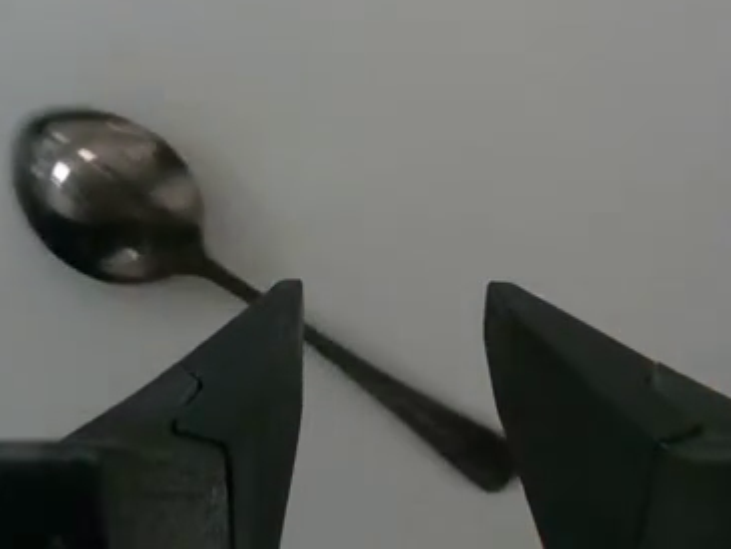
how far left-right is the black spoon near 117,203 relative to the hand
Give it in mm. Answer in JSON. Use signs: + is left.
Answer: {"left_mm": 66}
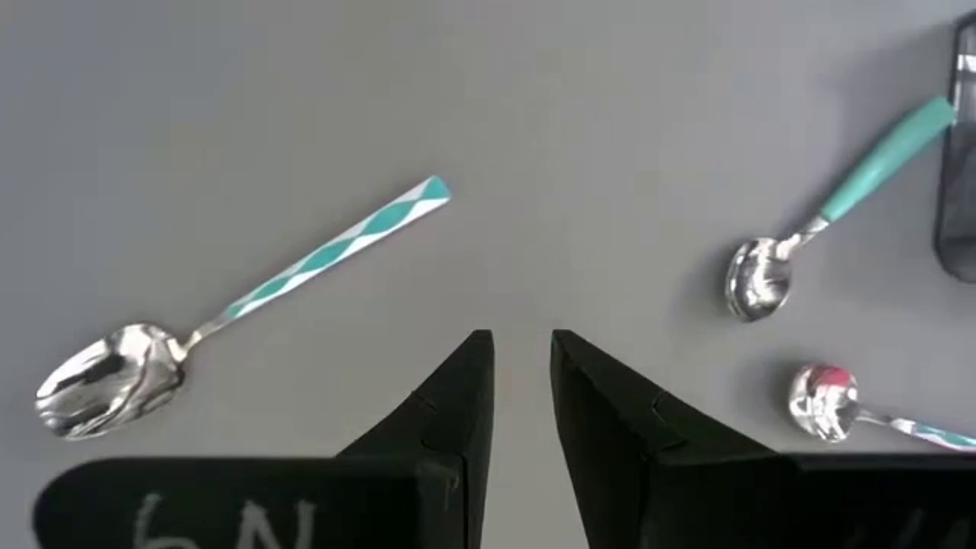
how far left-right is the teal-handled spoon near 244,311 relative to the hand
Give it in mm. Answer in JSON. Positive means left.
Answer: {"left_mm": 125}
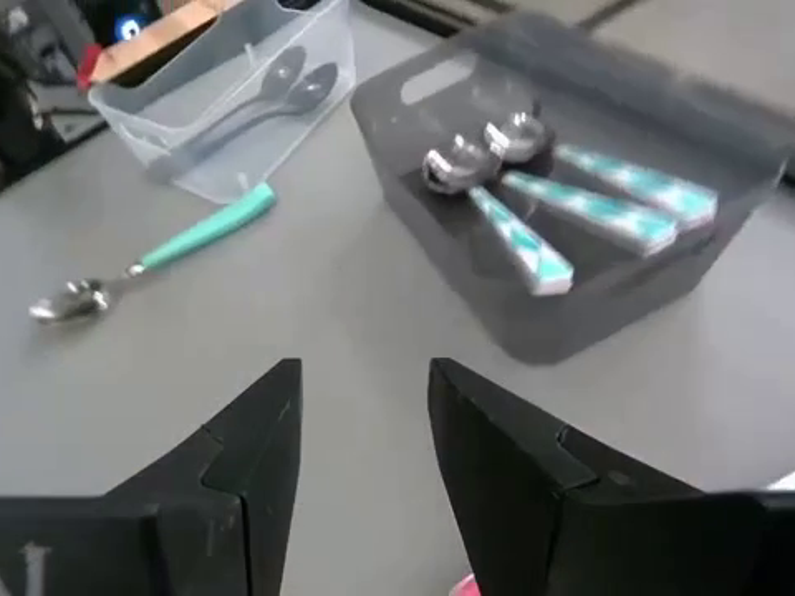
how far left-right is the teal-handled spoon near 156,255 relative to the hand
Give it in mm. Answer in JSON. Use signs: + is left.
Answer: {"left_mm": 136}
